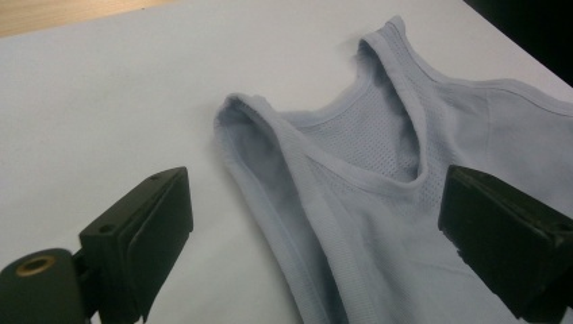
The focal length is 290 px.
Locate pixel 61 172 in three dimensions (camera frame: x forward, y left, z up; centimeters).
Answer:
(16.8, 13.0, -0.6)

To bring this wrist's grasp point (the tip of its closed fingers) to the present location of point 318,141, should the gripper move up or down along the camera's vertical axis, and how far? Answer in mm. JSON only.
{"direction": "up", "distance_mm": 24}

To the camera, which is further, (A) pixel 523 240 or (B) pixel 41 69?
(B) pixel 41 69

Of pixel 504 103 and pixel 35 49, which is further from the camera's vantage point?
pixel 504 103

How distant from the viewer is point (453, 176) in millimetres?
88

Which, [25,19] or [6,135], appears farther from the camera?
[25,19]

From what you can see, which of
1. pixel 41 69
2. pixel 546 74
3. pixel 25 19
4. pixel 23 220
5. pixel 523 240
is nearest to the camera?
pixel 523 240

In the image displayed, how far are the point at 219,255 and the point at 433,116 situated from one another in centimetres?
20.0

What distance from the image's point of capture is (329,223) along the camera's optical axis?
0.160 meters

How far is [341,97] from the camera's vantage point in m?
0.256

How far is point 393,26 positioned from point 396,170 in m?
0.134

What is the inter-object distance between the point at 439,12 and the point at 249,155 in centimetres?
34.3

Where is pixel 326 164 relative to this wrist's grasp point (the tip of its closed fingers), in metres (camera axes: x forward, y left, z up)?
(0.086, -0.017, 0.006)

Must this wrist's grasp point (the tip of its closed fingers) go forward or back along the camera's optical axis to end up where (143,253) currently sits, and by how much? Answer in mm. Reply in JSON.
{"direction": "back", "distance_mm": 46}

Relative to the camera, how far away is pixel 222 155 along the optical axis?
19.6cm

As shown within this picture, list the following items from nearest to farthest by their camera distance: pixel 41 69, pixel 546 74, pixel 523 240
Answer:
pixel 523 240 < pixel 41 69 < pixel 546 74

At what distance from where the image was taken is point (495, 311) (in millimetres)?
179

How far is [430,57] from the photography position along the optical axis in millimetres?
323

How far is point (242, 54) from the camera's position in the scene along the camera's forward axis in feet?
0.815

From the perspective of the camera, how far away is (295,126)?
0.741 feet

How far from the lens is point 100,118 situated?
0.189 meters

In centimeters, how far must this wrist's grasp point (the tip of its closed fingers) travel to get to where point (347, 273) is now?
6.0

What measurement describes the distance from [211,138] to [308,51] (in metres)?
0.133

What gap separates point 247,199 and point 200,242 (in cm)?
3.9

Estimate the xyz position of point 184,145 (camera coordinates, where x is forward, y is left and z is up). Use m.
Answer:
(0.196, 0.068, 0.011)

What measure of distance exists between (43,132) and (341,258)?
188 millimetres

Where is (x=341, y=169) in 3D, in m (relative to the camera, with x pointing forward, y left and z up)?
(0.203, -0.038, -0.005)
